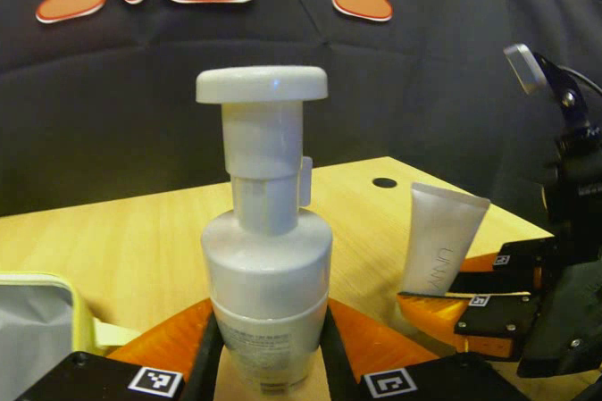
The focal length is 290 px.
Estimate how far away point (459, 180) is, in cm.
96.0
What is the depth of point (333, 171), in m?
0.674
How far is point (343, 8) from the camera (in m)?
0.485
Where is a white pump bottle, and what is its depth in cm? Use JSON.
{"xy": [263, 248], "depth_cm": 8.9}
